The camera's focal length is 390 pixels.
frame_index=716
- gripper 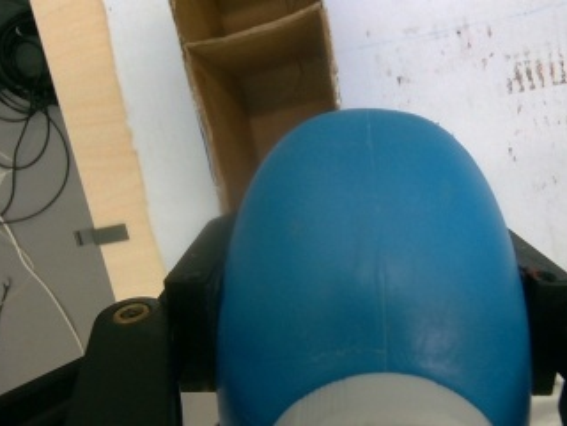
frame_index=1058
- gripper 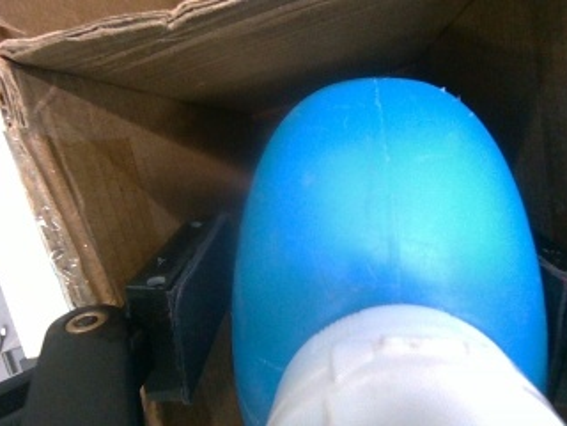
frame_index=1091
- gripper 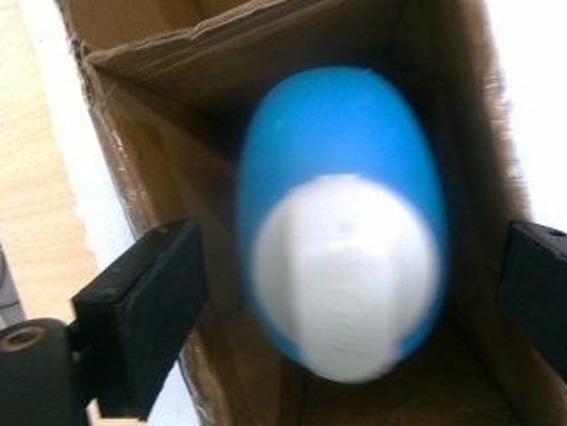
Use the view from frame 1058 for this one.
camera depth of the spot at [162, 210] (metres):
0.089
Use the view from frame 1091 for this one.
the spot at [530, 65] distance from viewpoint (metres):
0.223
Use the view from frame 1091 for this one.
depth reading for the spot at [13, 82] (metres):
0.293
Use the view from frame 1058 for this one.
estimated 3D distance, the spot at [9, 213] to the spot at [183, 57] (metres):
0.257
